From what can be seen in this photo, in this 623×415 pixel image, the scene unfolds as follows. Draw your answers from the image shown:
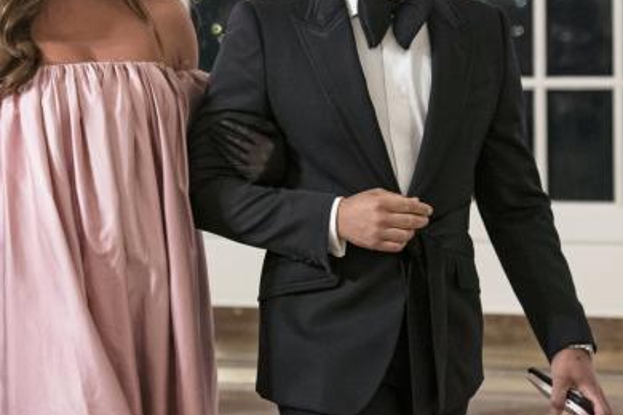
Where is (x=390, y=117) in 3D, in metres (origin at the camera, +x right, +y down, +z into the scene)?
(0.10, -0.12, 2.42)

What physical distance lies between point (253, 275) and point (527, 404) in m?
1.21

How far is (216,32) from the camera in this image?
270 inches

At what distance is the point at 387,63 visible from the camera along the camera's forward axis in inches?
96.1

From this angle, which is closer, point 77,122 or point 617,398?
point 77,122

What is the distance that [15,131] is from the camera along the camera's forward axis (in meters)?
2.61

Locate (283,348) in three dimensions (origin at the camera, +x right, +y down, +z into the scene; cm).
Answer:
(-4, 19, 243)

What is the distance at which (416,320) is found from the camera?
2385 millimetres

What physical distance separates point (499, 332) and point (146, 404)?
4.07 meters

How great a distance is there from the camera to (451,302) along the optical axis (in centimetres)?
244

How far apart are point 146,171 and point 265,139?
0.92 ft

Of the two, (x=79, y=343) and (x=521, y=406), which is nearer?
(x=79, y=343)

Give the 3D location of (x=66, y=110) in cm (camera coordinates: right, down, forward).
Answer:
(-35, -14, 262)

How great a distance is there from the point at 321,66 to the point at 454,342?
16.1 inches

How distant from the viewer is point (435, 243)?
2.41 meters

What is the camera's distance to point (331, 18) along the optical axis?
243cm

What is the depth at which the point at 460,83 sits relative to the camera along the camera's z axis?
7.98 feet

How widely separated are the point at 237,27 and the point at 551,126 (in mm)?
4232

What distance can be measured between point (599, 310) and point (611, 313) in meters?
0.04

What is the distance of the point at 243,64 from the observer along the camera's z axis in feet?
8.02

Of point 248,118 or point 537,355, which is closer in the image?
point 248,118
